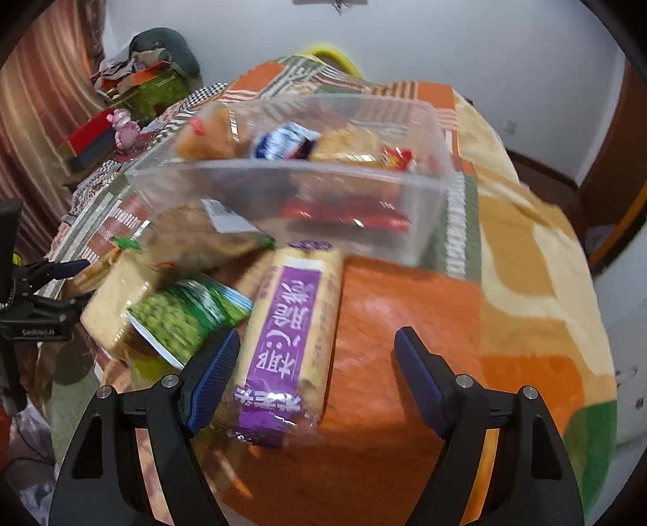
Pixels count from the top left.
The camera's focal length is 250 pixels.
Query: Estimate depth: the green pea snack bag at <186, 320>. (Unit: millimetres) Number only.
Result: 117
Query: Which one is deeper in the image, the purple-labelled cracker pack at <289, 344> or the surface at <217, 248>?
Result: surface at <217, 248>
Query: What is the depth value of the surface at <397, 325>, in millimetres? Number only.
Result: 137
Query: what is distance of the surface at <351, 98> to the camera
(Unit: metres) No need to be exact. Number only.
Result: 0.21
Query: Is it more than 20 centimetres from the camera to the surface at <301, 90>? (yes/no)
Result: Yes
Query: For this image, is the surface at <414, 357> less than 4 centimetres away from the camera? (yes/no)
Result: No
